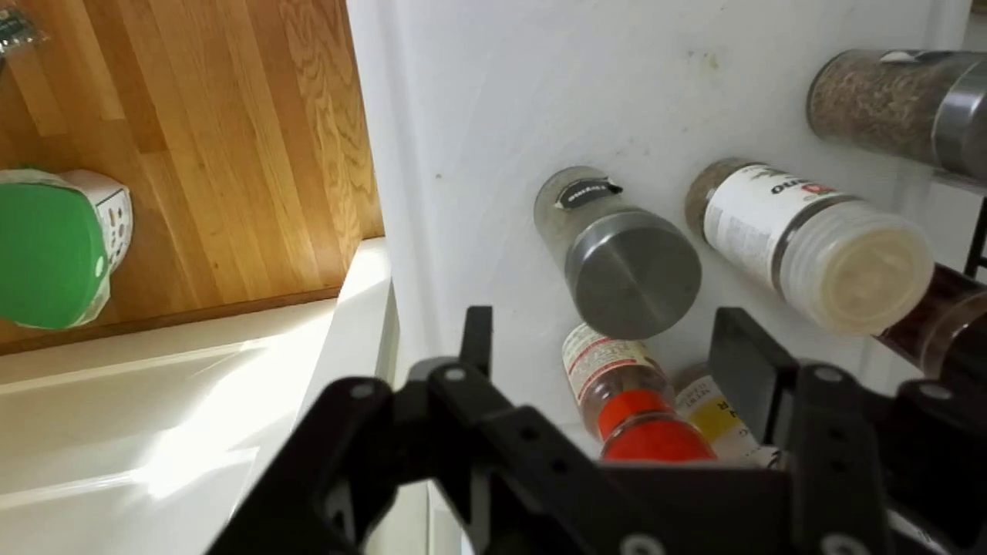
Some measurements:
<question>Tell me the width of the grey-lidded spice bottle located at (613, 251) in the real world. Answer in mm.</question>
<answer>about 40 mm</answer>
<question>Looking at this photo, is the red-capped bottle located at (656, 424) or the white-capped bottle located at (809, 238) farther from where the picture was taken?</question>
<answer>the red-capped bottle</answer>
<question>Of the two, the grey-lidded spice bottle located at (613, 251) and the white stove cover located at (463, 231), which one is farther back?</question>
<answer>the white stove cover</answer>
